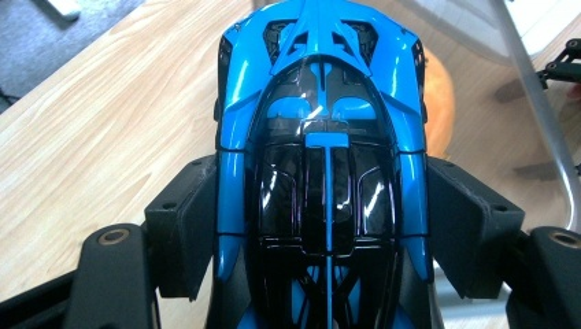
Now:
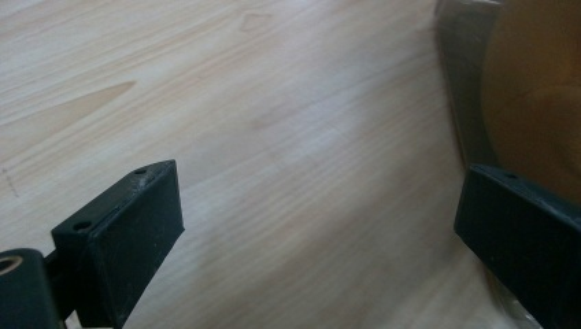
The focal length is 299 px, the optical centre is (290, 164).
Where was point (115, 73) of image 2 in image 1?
[141, 170]
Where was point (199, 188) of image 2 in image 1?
hidden
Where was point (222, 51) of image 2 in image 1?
[186, 145]
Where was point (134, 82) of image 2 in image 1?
[150, 173]
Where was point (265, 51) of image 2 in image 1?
[206, 140]
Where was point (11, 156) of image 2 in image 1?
[112, 220]
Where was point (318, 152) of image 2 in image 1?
hidden
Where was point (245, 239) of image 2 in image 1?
hidden
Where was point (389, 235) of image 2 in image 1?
hidden
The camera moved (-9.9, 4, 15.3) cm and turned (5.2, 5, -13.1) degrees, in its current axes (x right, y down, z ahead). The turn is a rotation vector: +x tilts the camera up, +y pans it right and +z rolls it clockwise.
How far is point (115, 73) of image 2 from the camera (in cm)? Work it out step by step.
In image 1: (141, 170)
Lens distortion: small
With the camera's turn undone = (141, 170) rotated by (-5.2, -5, 13.1) degrees = (106, 159)
Parallax in y = 159 - 73 = 86 px
Pixels from centre = 159 - 164 = -5 px
Depth = (focal length * move down - pixels from centre * move ahead) / parallax = (299 * 4 - (-5) * 15.3) / 86 = (1196 - (-76.5)) / 86 = 1272.5 / 86 = 14.8 cm
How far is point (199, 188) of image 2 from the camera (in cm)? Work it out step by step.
In image 1: hidden, so can't triangulate
Depth by eye ~ 12.7 cm
